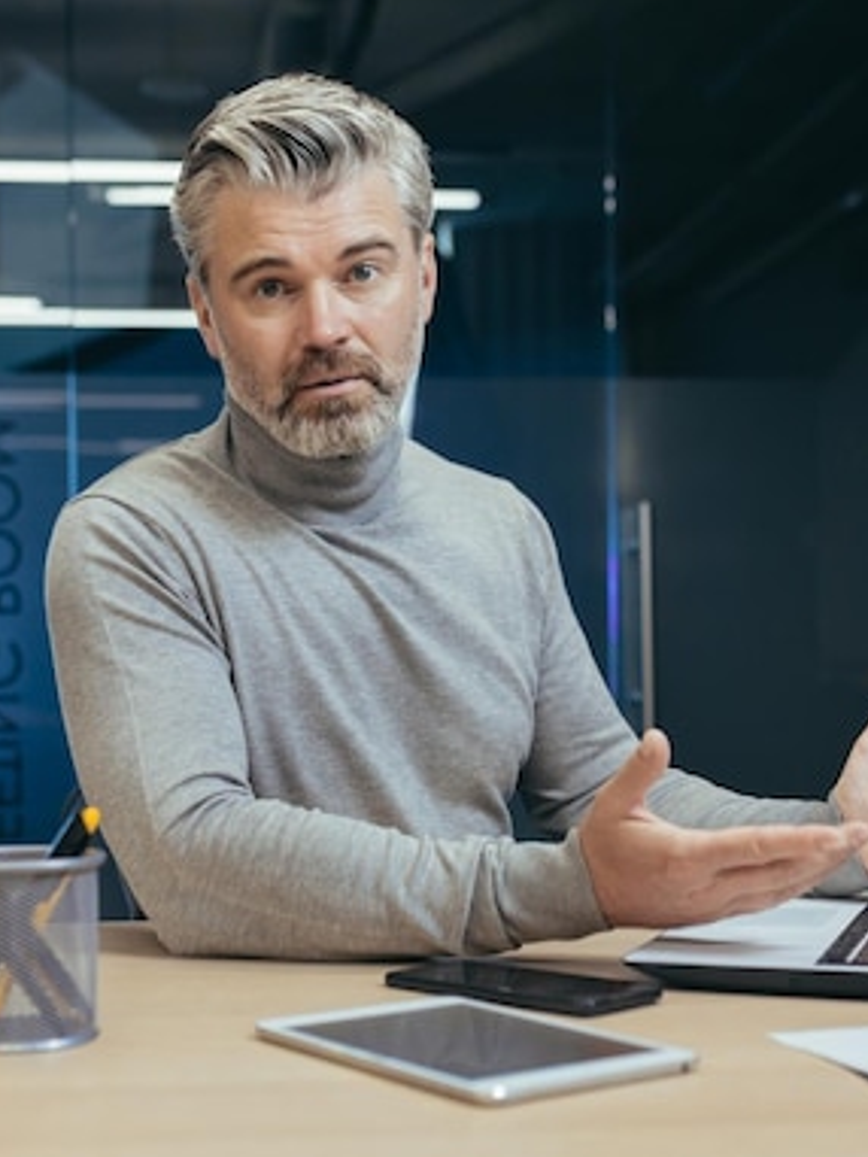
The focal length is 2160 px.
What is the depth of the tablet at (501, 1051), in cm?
104.3
